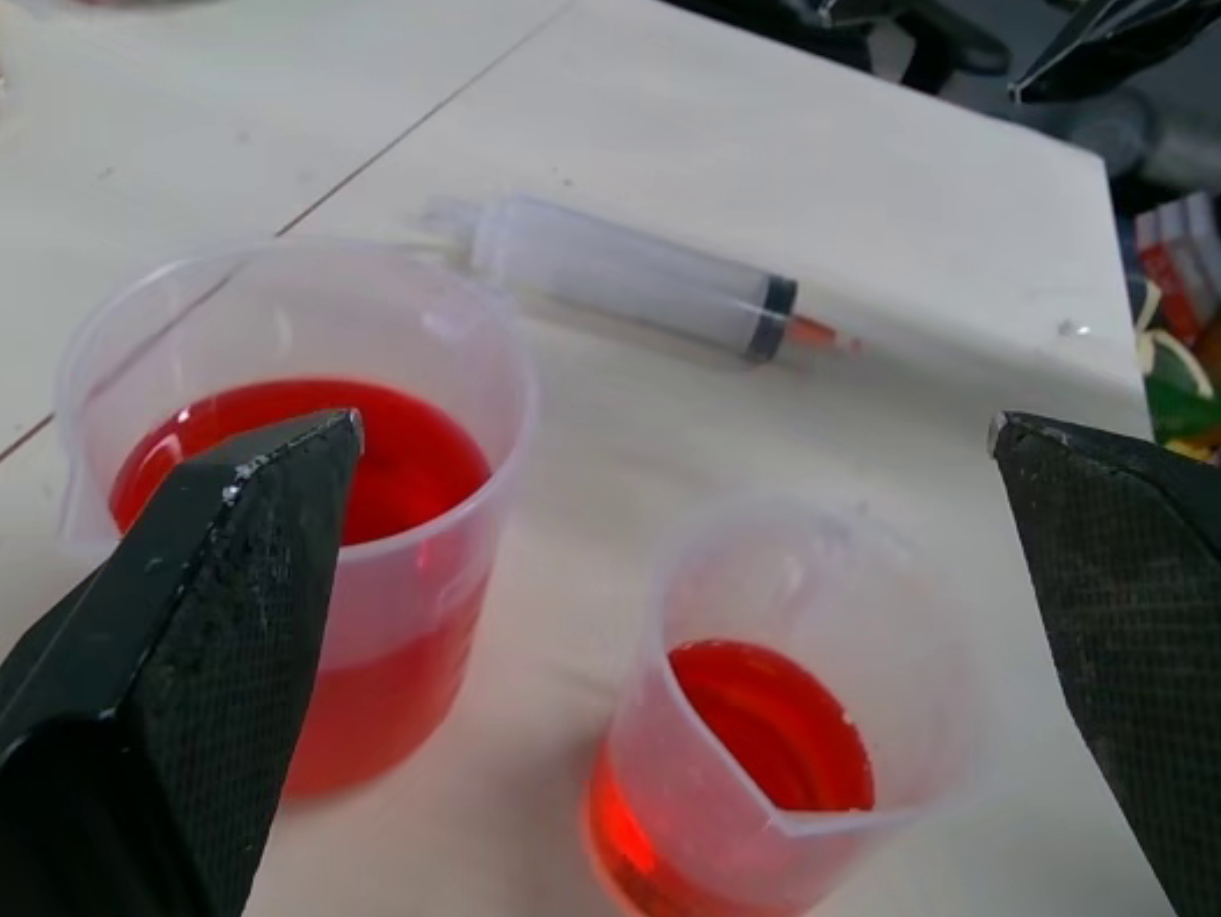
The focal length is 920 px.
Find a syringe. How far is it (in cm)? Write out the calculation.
Position in the image: (586, 261)
Edges: (425, 213), (854, 343)
Apparent size = sqrt((854 - 425)**2 + (343 - 213)**2) = 448 px
True size ~ 19.4 cm
Depth = focal length * true size / apparent size = 920 * 19.4 / 448 = 39.8 cm
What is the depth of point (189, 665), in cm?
6.2
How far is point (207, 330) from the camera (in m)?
0.211
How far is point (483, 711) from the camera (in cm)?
23.9
